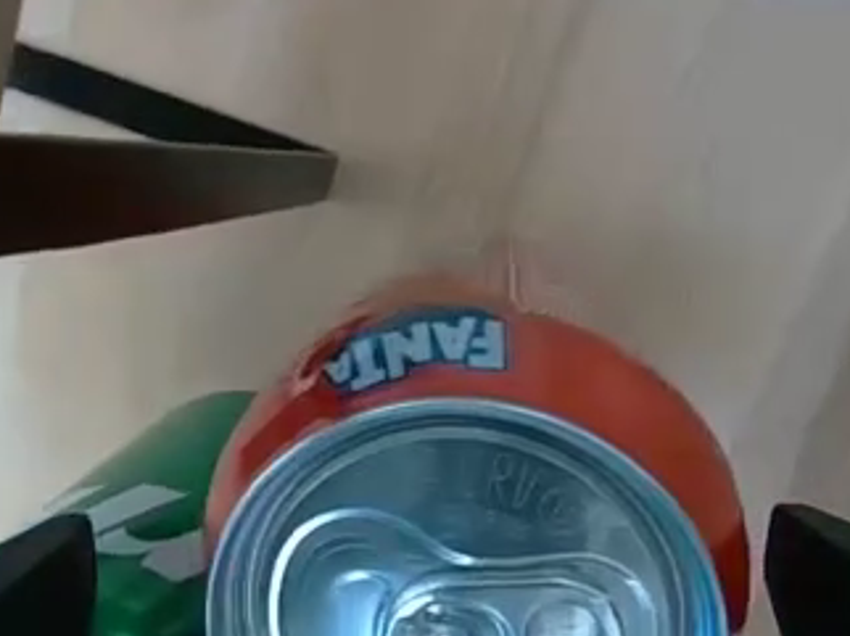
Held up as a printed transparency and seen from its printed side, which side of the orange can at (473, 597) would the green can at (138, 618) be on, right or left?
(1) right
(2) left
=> (2) left
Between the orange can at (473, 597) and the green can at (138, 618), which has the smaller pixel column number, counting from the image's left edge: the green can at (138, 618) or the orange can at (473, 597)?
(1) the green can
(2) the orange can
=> (1) the green can
